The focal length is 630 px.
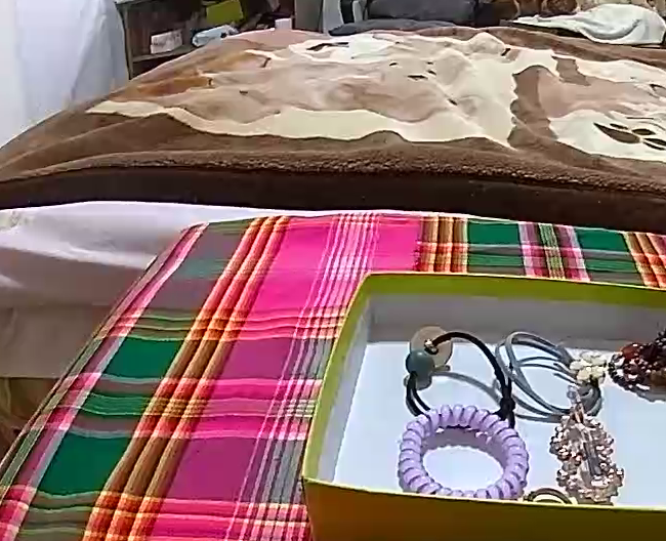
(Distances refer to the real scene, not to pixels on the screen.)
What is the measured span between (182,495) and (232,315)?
0.446 feet

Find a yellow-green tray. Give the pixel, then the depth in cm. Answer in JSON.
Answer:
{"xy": [626, 530], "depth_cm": 18.1}

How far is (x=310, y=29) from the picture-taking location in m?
2.41

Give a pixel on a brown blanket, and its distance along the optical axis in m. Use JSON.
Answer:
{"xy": [472, 127], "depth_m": 0.840}

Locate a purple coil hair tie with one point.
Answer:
(464, 453)

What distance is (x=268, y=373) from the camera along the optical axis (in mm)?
311

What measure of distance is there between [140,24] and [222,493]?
2527 mm

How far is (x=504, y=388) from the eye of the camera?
269 millimetres

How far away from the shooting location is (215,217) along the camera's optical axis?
600 millimetres

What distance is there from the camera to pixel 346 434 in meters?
0.27

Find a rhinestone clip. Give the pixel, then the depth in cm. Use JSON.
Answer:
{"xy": [585, 453], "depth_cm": 23.6}

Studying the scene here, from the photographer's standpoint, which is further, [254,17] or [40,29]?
[254,17]

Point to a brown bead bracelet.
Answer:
(654, 366)

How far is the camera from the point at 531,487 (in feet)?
0.74

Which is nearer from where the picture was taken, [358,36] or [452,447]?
[452,447]

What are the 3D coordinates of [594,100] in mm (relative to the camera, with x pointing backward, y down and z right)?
(-1074, -337, 456)

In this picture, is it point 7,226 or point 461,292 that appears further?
point 7,226

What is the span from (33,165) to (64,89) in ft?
4.92

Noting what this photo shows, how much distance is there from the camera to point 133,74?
241.4cm

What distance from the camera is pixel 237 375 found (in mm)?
313

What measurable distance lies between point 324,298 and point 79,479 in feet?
0.57

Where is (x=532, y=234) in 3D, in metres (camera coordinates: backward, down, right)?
(-0.424, -0.029, 0.135)
